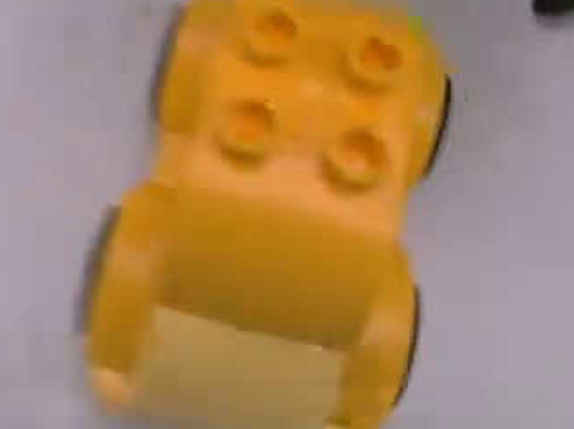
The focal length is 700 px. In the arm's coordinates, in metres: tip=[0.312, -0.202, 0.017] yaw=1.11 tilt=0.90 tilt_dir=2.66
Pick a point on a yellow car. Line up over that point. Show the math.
Yellow car: at (254, 304)
Going straight down, the gripper lands at: (252, 400)
Gap right in the picture ≈ 0.000 m
Gap up in the picture ≈ 0.013 m
Picture right, in the arm's axes = (cos(yaw), sin(yaw)) = (cos(1.11), sin(1.11)) = (0.445, 0.896)
Picture up, in the arm's axes = (-sin(yaw), cos(yaw)) = (-0.896, 0.445)
Move = gap right × picture right + gap up × picture up = 0.000 × (0.445, 0.896) + 0.013 × (-0.896, 0.445) = (-0.012, 0.006) m
Goal = tip + move = (0.312, -0.202) + (-0.012, 0.006) = (0.300, -0.196) m
Distance to move = √((-0.012)² + 0.006²) = 0.013 m
Lined up to begin with (within 0.02 m)? 0.013 < 0.02, so yes
